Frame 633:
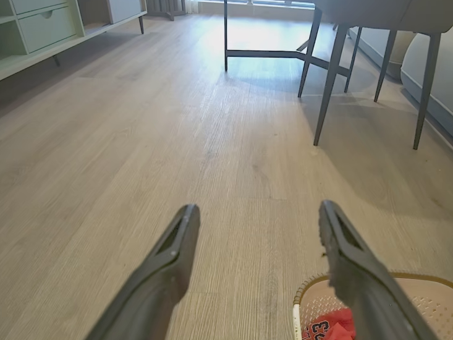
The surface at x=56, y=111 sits 139.0 cm from the camera.
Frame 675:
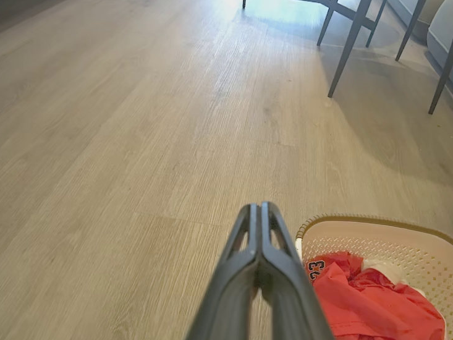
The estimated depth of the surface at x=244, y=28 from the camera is 145.9 cm.
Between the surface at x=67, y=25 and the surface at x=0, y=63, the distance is 37.5 cm.
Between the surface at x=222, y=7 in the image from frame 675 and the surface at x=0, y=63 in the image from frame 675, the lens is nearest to the surface at x=0, y=63 in the image from frame 675.
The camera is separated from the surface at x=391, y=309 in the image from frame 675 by 45.4 cm.
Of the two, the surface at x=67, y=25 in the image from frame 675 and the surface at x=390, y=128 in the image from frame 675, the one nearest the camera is the surface at x=390, y=128 in the image from frame 675.
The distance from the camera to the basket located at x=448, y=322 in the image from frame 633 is 44.4 cm.
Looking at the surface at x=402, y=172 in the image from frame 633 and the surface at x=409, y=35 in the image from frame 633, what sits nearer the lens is the surface at x=402, y=172 in the image from frame 633.
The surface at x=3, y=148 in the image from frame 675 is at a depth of 80.6 cm.
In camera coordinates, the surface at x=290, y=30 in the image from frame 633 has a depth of 279.1 cm.
